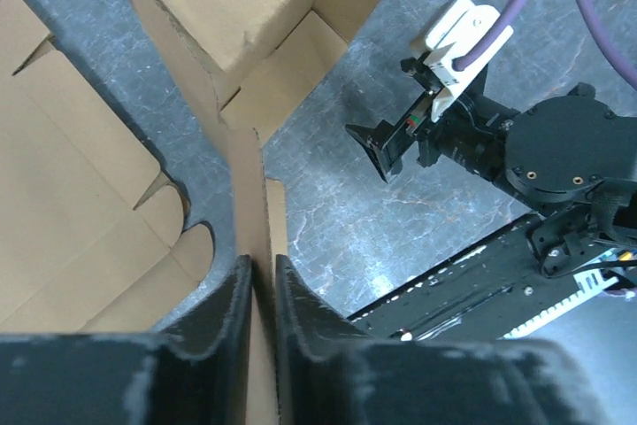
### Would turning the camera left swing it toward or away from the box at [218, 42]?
toward

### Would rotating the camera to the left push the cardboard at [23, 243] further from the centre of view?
no

